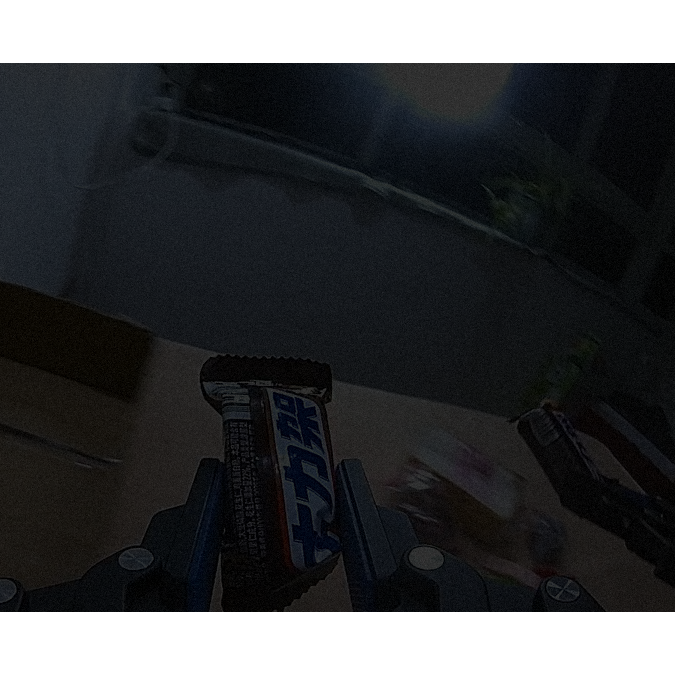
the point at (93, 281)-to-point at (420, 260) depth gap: 0.144 metres
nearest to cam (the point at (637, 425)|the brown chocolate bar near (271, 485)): The brown chocolate bar near (271, 485)
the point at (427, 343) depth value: 0.996 metres
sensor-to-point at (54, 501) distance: 0.210 metres
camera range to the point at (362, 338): 0.945 metres
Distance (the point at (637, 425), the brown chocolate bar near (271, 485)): 1.259 metres
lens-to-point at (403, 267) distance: 0.903 metres
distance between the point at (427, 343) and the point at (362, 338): 0.155 metres
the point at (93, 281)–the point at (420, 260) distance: 0.636 metres
